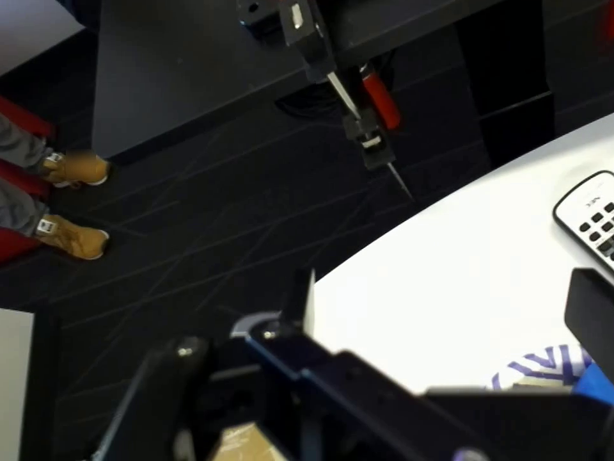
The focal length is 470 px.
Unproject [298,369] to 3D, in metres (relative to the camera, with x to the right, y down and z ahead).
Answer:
(-0.002, 0.028, 0.095)

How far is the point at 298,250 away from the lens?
1343 millimetres

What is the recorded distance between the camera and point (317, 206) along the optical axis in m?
1.356

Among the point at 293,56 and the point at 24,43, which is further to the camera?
the point at 24,43

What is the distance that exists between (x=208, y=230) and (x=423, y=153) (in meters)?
0.710

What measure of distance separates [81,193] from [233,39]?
69.17 inches

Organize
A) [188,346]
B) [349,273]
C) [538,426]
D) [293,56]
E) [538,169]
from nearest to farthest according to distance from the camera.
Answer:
[538,426]
[188,346]
[293,56]
[538,169]
[349,273]

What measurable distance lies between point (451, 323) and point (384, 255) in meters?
0.076

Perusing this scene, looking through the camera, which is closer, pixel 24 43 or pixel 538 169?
pixel 538 169

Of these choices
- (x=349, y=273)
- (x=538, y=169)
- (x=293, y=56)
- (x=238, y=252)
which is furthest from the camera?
(x=238, y=252)

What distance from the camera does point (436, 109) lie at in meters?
1.280

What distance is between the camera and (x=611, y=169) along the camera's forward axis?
31.7 cm

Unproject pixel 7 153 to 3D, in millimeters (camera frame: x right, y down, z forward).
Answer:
(-1017, -264, 1709)

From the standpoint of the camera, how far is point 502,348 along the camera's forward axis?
1.038 ft

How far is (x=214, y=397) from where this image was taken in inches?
4.25

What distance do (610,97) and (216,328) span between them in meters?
1.198

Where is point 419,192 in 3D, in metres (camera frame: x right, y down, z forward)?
(0.299, -0.101, 1.221)

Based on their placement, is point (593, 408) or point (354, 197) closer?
point (593, 408)

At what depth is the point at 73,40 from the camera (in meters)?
2.223

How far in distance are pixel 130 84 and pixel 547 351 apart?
0.345 metres

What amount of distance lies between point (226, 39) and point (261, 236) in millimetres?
1099

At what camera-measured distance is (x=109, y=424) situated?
1.462m

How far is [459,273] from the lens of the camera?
0.345m
